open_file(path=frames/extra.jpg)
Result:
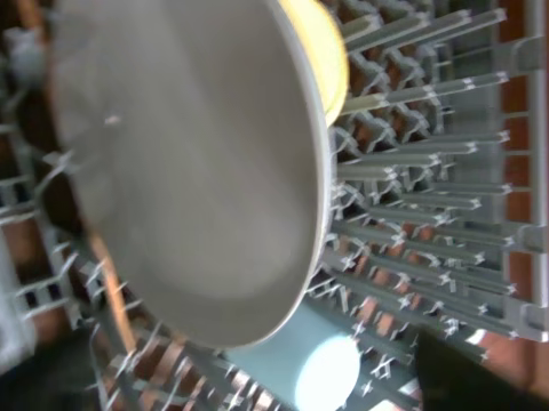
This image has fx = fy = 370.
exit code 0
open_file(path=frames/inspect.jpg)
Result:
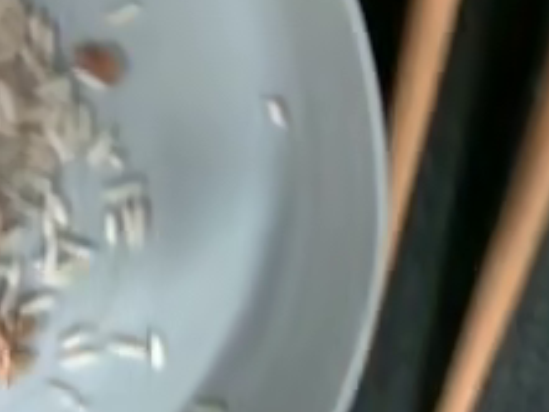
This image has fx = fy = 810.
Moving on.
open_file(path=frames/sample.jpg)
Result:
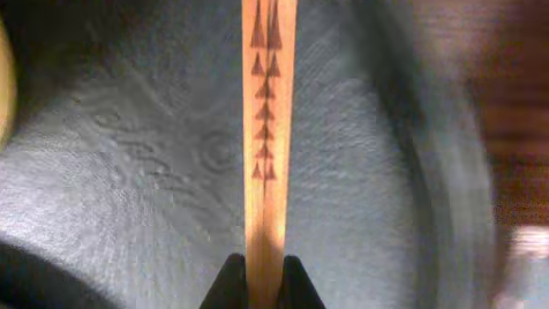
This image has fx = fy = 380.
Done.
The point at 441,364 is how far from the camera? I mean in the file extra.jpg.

0.074 m

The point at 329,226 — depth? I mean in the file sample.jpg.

0.127 m

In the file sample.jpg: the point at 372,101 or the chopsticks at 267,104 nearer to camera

The chopsticks at 267,104

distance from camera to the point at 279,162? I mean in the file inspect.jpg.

0.133 m

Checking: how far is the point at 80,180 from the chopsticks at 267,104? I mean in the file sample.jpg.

0.087 m

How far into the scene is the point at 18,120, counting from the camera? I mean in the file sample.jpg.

0.111 m

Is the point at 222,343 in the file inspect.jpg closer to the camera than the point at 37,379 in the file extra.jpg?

No

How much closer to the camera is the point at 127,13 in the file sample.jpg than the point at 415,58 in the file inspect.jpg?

0.026 m

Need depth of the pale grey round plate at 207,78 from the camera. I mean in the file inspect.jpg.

0.131 m

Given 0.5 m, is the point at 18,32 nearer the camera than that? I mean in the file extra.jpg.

Yes

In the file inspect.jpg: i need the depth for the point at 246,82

0.131 m

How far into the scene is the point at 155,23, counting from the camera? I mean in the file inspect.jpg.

0.129 m

